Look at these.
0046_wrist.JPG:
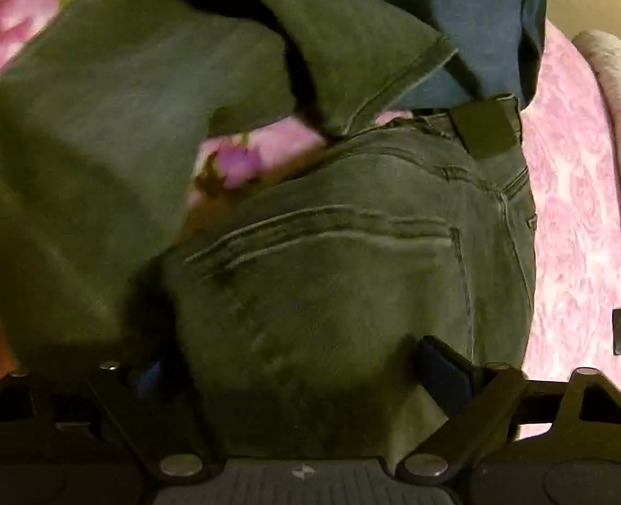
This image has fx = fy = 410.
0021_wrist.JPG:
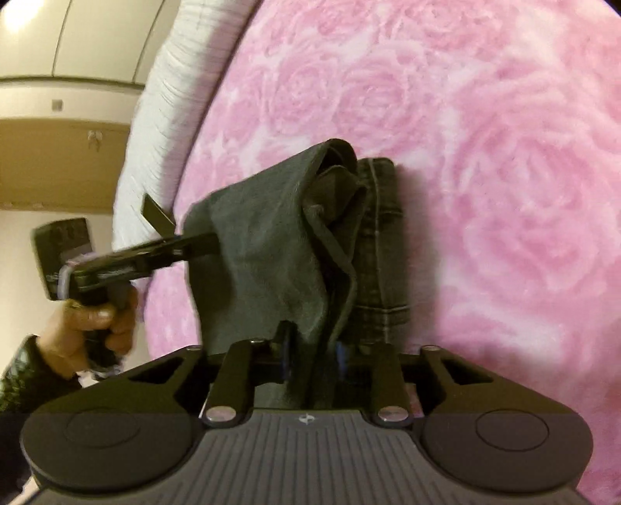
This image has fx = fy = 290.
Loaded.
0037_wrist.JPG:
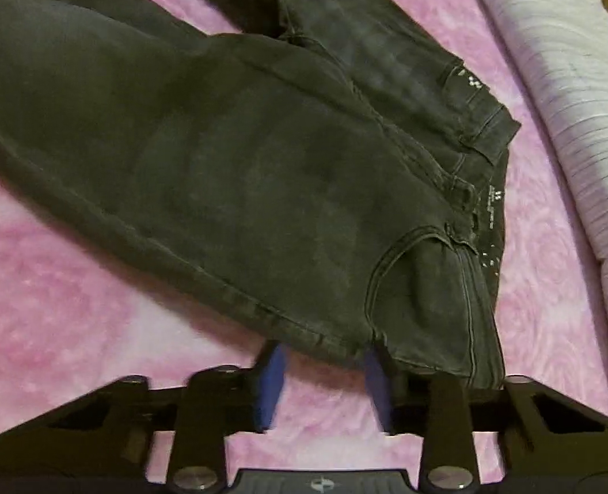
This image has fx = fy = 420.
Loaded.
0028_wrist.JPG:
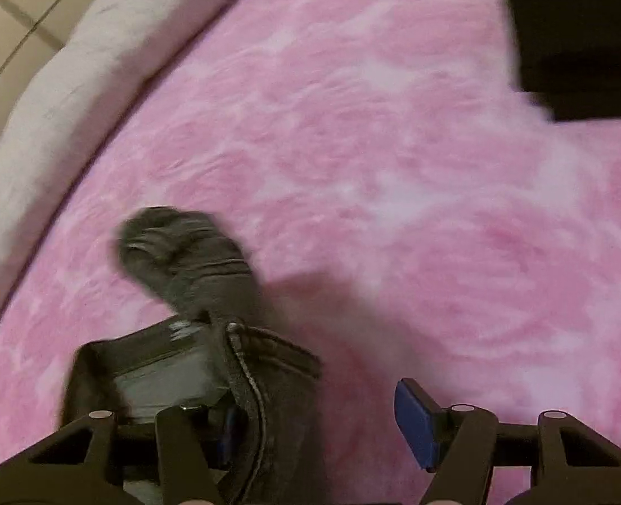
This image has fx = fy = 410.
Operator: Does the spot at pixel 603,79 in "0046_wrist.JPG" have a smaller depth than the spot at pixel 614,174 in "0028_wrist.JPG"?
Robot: no
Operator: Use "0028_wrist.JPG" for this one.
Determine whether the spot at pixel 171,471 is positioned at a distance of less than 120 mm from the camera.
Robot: yes
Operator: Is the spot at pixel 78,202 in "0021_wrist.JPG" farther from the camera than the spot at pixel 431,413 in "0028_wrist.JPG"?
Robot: yes
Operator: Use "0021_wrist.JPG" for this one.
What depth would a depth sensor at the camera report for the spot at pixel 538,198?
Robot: about 96 mm
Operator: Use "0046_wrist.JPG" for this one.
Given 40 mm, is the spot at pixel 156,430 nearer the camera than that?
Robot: no
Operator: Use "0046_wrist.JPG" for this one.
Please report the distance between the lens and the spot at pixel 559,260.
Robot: about 471 mm
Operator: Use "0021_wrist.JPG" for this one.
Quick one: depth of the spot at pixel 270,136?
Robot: about 292 mm
